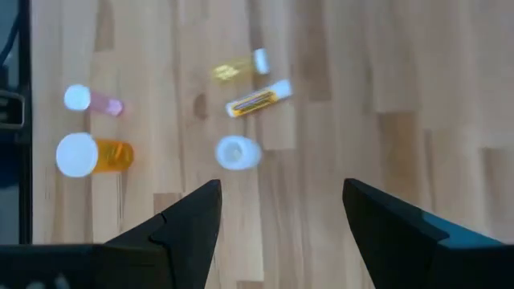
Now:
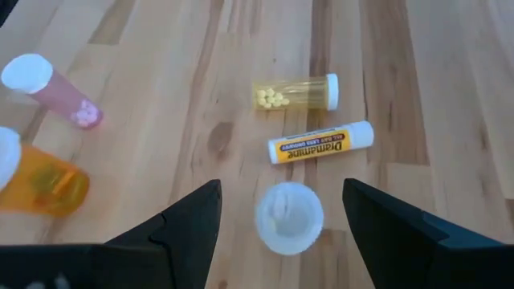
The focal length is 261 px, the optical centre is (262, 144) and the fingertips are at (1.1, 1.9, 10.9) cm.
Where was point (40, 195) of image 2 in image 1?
[110, 160]
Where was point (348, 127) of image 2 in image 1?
[274, 86]
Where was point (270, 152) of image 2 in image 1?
[228, 112]
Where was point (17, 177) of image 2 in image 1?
[98, 158]
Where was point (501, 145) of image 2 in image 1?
[380, 77]
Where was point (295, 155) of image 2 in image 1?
[244, 110]
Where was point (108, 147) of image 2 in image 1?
[134, 125]
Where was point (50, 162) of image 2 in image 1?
[109, 144]
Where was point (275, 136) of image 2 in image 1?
[232, 98]
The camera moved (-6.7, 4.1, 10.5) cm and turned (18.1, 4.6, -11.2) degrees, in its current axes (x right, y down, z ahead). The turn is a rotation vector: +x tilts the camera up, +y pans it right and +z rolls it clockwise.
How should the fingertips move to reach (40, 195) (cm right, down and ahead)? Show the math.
Match in image 1: (110, 160)
Lens distortion: small
With the camera's turn undone = (110, 160) rotated by (-18.1, -4.6, 11.2) degrees = (62, 213)
Disparity in x = 62 - 40 = 22 px
Pixels from centre = 62 - 262 = -200 px
Depth = (focal length * move right - pixels from centre * move ahead) / disparity = (261 * (-6.7) - (-200) * 10.5) / 22 = (-1748.7 - (-2100)) / 22 = 351.3 / 22 = 16.0 cm
Right of the camera ~ -13.9 cm
Down from the camera ~ 3.2 cm
From the fingertips = (right, down, depth) - fingertips = (-13.9, 3.2, 16.0) - (1.1, 1.9, 10.9) = (-15.0, 1.3, 5.1) cm
Would the fingertips close on that exact spot? no
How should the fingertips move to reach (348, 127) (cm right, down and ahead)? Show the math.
Match in image 1: (274, 86)
Lens distortion: small
With the camera's turn undone = (274, 86) rotated by (-18.1, -4.6, 11.2) degrees = (256, 170)
Disparity in x = 256 - 348 = -92 px
Pixels from centre = 256 - 262 = -6 px
Depth = (focal length * move right - pixels from centre * move ahead) / disparity = (261 * (-6.7) - (-6) * 10.5) / (-92) = (-1748.7 - (-63)) / (-92) = -1685.7 / (-92) = 18.3 cm
Right of the camera = (x - centre x) * depth / focal length = (348 - 262) * 18.3 / 261 = 6.0 cm
Down from the camera = (y - centre y) * depth / focal length = (127 - 144) * 18.3 / 261 = -1.2 cm
From the fingertips = (right, down, depth) - fingertips = (6.0, -1.2, 18.3) - (1.1, 1.9, 10.9) = (4.9, -3.1, 7.4) cm
Would the fingertips close on that exact spot? no
